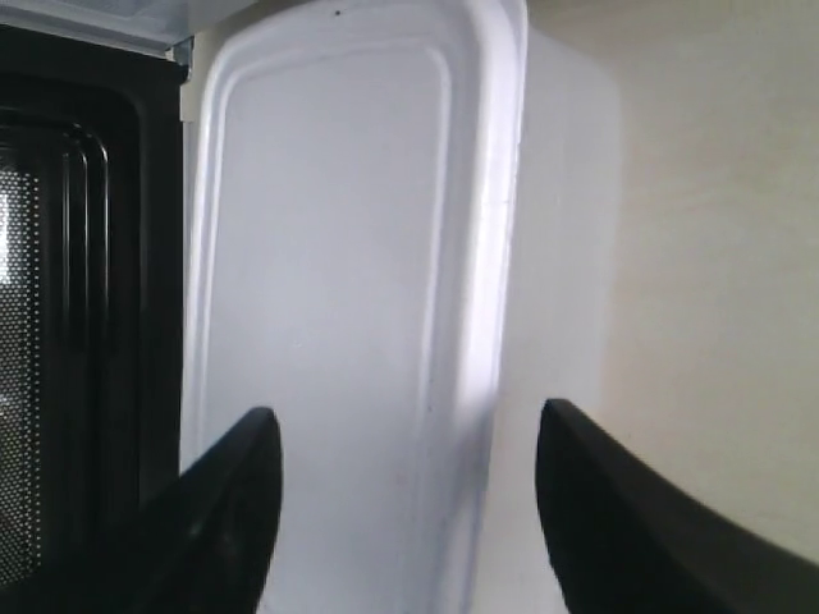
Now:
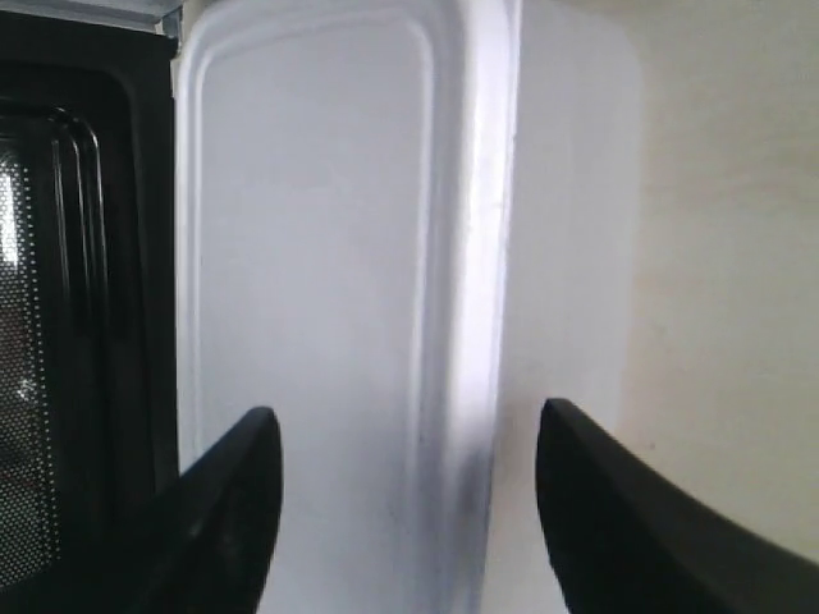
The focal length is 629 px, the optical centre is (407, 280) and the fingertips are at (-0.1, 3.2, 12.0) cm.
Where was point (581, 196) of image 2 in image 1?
[568, 209]
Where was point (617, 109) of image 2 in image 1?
[600, 134]
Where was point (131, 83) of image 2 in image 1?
[142, 104]
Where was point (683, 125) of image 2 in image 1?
[655, 150]
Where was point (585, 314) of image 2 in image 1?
[571, 314]
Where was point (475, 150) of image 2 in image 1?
[487, 152]
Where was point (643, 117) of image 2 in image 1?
[621, 141]
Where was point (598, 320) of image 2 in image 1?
[582, 320]
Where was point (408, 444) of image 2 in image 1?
[414, 431]
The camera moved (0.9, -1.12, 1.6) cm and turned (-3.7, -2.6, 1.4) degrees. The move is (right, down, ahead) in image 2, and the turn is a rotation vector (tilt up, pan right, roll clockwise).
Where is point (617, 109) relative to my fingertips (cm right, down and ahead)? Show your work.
Match in image 1: (600, 134)
Lens distortion: small
Without the rotation = (600, 134) rotated by (3.7, 2.6, -1.4) degrees = (631, 83)
Disparity in y = 83 - 109 = -26 px
Pixels from centre = 83 - 280 = -197 px
Depth = (focal length × move down - pixels from centre × move ahead) / disparity = (629 × (-1.12) - (-197) × 1.6) / (-26) = (-704.48 - (-315.2)) / (-26) = -389.28 / (-26) = 15.0 cm
Right of the camera = (x - centre x) × depth / focal length = (617 - 407) × 15.0 / 629 = 5.0 cm
Down from the camera = (y - centre y) × depth / focal length = (109 - 280) × 15.0 / 629 = -4.1 cm
From the fingertips = (right, down, depth) - fingertips = (5.0, -4.1, 15.0) - (-0.1, 3.2, 12.0) = (5.1, -7.3, 3.0) cm
Is that point where the fingertips would close? no
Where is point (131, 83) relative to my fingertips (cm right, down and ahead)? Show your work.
Match in image 1: (142, 104)
Lens distortion: small
Without the rotation = (142, 104) rotated by (3.7, 2.6, -1.4) degrees = (165, 69)
Disparity in x = 165 - 131 = 34 px
Pixels from centre = 165 - 407 = -242 px
Depth = (focal length × move right - pixels from centre × move ahead) / disparity = (629 × 0.9 - (-242) × 1.6) / 34 = (566.1 - (-387.2)) / 34 = 953.3 / 34 = 28.0 cm
Right of the camera = (x - centre x) × depth / focal length = (131 - 407) × 28.0 / 629 = -12.3 cm
Down from the camera = (y - centre y) × depth / focal length = (83 - 280) × 28.0 / 629 = -8.8 cm
From the fingertips = (right, down, depth) - fingertips = (-12.3, -8.8, 28.0) - (-0.1, 3.2, 12.0) = (-12.2, -12.0, 16.0) cm
Is that point where the fingertips would close? no
